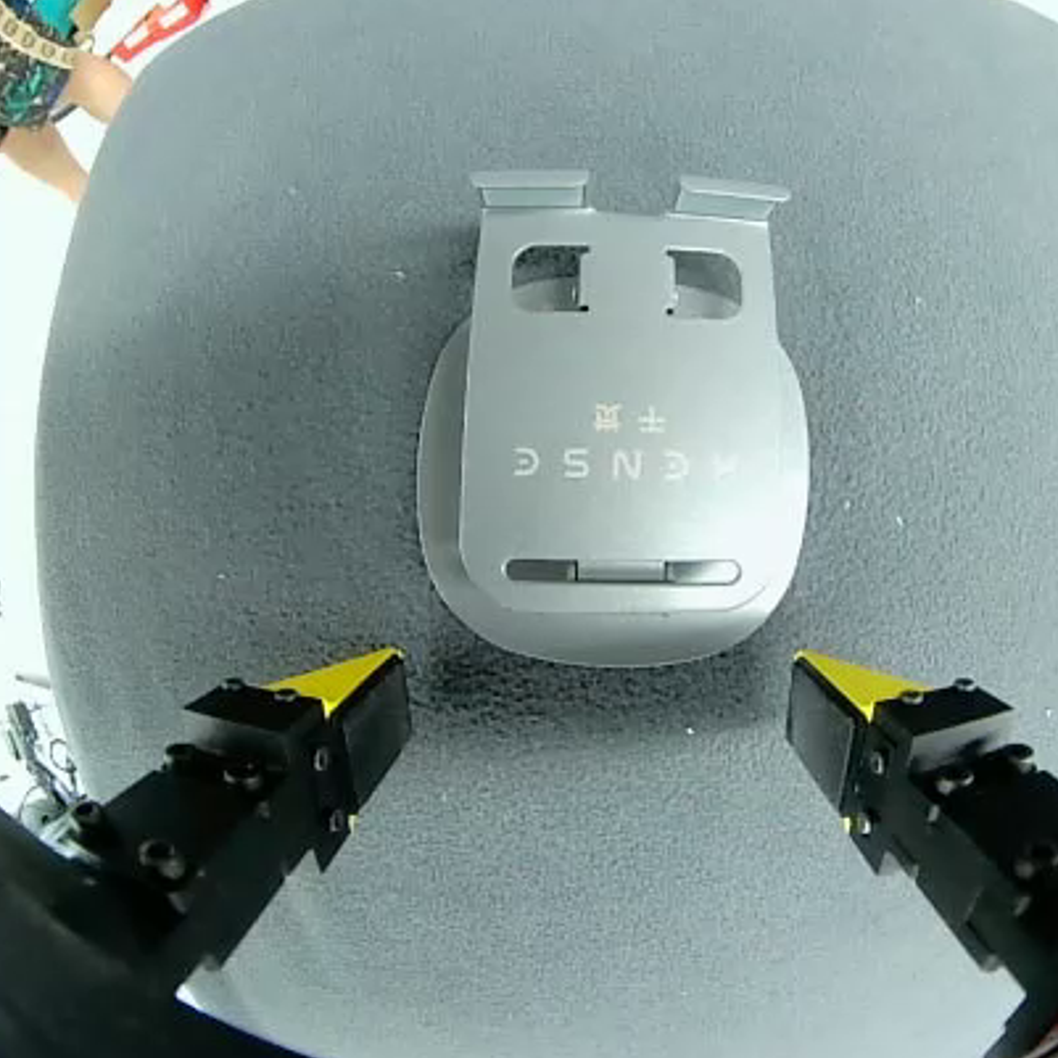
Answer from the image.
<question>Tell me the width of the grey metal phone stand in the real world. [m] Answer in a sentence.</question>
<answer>The grey metal phone stand measures 0.084 meters across.</answer>
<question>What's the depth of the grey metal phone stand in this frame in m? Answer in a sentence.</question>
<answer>The grey metal phone stand has a depth from the camera of 0.098 meters.</answer>
